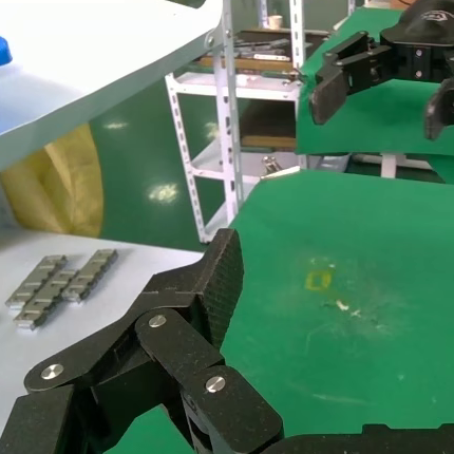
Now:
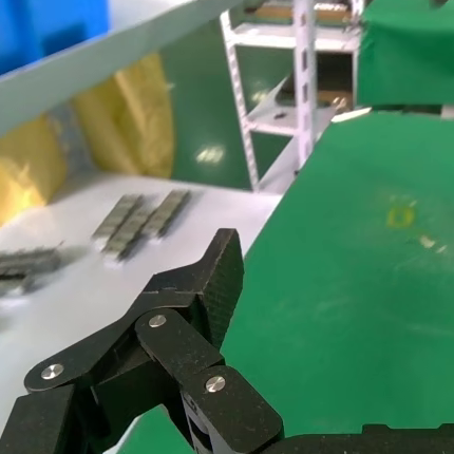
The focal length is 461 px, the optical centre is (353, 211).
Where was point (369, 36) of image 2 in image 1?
[306, 89]
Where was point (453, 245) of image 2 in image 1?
[366, 308]
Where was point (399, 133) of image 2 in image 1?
[325, 191]
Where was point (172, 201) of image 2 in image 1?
[97, 261]
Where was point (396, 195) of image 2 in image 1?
[316, 257]
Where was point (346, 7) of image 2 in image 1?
[288, 59]
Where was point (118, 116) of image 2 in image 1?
[43, 175]
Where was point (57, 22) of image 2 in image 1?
out of view
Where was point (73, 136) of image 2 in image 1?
out of view
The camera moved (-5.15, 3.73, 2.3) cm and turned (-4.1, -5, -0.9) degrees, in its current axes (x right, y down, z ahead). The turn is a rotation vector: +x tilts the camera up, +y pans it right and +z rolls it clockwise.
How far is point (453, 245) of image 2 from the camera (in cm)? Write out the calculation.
Match in image 1: (366, 308)
Lens distortion: small
Corrected for the turn = (366, 308) rotated by (4.1, 5, 0.9) degrees = (405, 275)
Shift in x = 405 - 453 = -48 px
Pixels from centre = 405 - 353 = 52 px
Depth = (focal length × move right - pixels from centre × move ahead) / shift = (461 × (-5.15) - 52 × 2.3) / (-48) = (-2374.15 - 119.6) / (-48) = -2493.75 / (-48) = 52.0 cm
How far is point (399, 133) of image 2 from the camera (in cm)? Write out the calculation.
Match in image 1: (325, 191)
Lens distortion: small
Corrected for the turn = (325, 191) rotated by (4.1, 5, 0.9) degrees = (366, 158)
Shift in x = 366 - 399 = -33 px
Pixels from centre = 366 - 353 = 13 px
Depth = (focal length × move right - pixels from centre × move ahead) / shift = (461 × (-5.15) - 13 × 2.3) / (-33) = (-2374.15 - 29.9) / (-33) = -2404.05 / (-33) = 72.9 cm
